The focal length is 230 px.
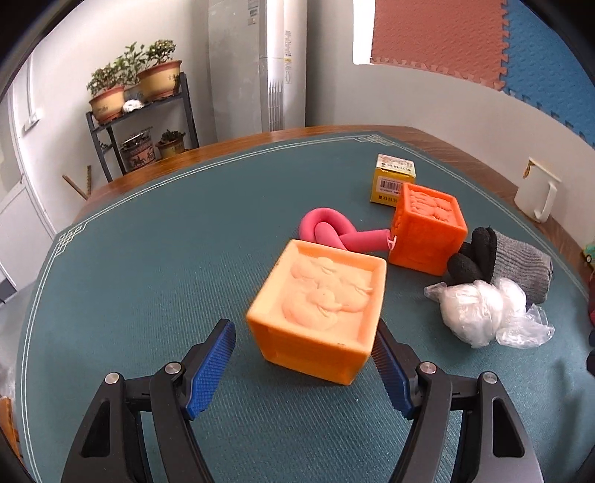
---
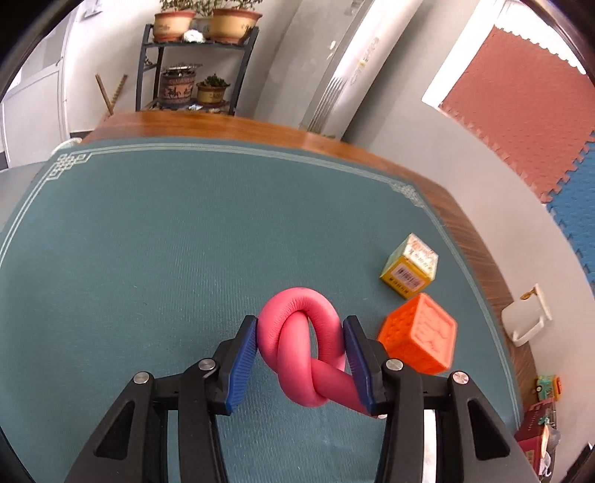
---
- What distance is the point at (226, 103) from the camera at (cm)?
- 107.7 cm
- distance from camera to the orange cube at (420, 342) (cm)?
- 15.5 cm
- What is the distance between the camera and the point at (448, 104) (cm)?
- 59.8 cm
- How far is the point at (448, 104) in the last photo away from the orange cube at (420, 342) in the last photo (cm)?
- 94.9 cm
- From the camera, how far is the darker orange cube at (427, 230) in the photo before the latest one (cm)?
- 14.7 cm
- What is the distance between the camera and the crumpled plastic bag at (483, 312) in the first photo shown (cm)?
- 10.7 cm
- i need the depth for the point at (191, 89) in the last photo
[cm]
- 90.1 cm
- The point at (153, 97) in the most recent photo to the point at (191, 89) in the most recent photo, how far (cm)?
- 38.2 cm
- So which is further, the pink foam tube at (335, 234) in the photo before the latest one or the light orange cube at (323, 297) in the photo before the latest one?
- The pink foam tube
